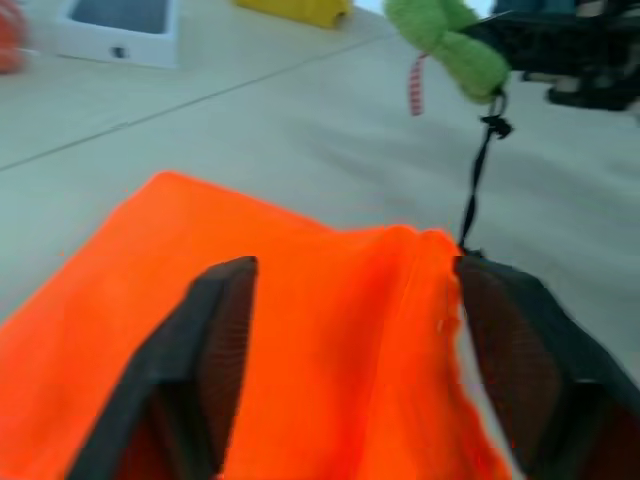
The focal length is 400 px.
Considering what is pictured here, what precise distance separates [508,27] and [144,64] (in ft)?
0.993

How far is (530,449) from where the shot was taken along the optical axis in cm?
6.8

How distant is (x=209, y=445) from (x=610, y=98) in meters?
0.252

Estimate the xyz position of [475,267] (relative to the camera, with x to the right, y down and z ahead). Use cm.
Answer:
(3.7, 0.6, 9.3)

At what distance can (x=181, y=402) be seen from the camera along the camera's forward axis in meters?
0.060

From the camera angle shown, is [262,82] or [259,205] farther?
[262,82]

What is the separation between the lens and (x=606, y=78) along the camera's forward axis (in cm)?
20.5

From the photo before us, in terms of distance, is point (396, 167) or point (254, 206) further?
point (396, 167)

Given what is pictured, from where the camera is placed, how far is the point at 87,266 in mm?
170

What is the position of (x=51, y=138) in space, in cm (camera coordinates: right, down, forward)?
(-17.3, -6.7, 25.3)

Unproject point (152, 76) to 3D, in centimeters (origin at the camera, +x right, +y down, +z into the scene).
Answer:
(-14.7, -14.6, 34.6)

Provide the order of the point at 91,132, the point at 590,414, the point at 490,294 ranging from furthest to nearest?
1. the point at 91,132
2. the point at 490,294
3. the point at 590,414

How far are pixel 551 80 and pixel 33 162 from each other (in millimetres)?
302

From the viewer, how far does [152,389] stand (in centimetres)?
5.7

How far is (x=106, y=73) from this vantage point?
0.333 m

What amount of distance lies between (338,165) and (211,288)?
22.9 centimetres

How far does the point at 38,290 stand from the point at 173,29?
29.7 cm

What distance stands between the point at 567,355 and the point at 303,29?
22.45 inches

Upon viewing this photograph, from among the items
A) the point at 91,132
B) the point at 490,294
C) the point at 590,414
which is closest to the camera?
the point at 590,414

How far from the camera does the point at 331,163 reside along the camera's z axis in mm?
295

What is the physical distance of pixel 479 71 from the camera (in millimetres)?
187

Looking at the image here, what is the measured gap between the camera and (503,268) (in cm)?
8.7

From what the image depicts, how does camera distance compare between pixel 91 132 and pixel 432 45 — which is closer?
pixel 432 45
